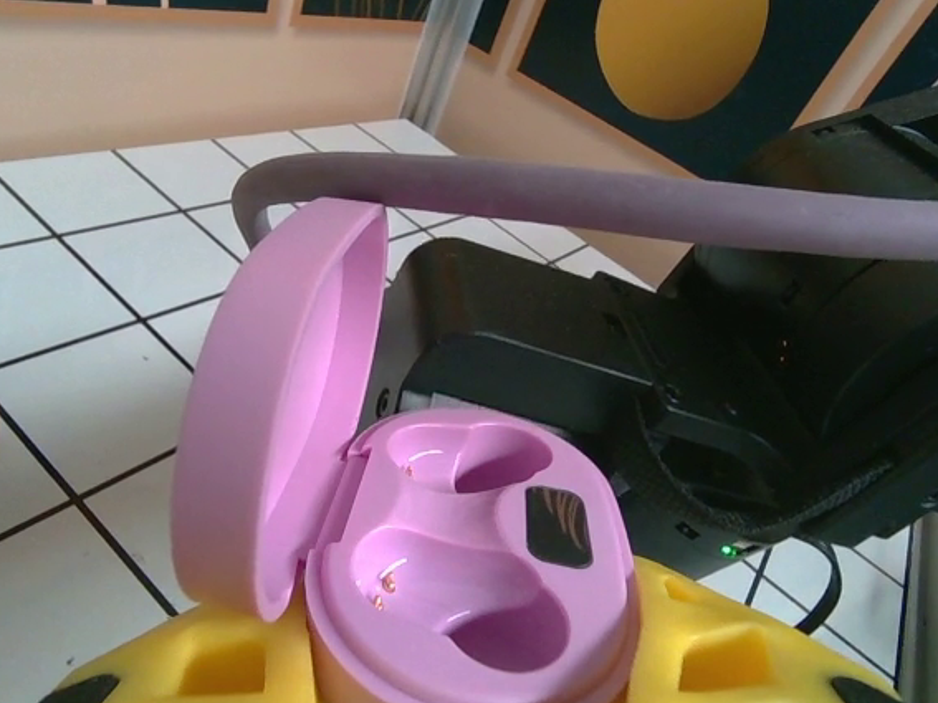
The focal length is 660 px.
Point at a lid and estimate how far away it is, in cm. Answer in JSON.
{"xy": [288, 351], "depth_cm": 6.1}
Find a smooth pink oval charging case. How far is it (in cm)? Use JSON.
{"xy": [457, 541], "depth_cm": 8.1}
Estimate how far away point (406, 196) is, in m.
0.095
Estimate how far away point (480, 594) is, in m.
0.078
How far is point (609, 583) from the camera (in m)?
0.077
